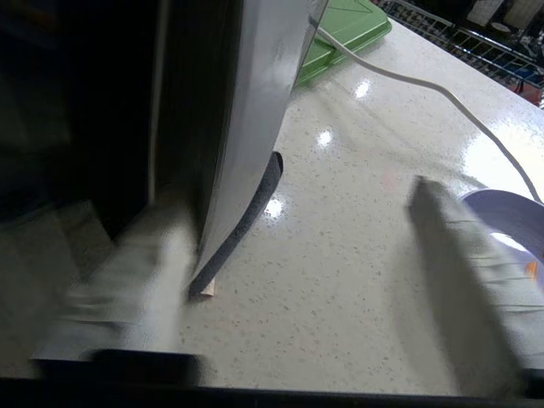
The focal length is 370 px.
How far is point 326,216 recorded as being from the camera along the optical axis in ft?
1.12

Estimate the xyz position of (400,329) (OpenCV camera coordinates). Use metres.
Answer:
(0.105, 0.102, 0.296)

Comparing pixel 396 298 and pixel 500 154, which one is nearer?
pixel 396 298

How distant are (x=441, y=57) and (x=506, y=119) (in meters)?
0.14

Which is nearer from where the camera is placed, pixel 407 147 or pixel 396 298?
pixel 396 298

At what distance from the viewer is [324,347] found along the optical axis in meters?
0.27

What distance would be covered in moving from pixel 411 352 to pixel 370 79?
337 mm

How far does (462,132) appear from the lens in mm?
469

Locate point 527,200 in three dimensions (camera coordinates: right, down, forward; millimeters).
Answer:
(271, -3, 385)

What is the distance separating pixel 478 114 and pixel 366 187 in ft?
0.84

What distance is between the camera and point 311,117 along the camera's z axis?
0.41m

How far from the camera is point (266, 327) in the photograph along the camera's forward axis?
0.27 meters

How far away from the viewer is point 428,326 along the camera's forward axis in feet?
1.00

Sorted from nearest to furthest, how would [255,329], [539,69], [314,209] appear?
[255,329], [314,209], [539,69]

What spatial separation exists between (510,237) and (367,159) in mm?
169

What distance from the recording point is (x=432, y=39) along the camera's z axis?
3.129 feet

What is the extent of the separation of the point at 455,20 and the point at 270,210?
2.852ft

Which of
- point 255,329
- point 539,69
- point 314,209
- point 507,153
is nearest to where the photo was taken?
point 255,329

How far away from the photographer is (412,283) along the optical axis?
32.5cm

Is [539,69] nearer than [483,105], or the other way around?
[483,105]

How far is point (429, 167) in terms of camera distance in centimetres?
41.3

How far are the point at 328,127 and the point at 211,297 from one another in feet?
0.76

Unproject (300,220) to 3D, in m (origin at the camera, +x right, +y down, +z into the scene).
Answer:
(0.026, 0.015, 0.333)
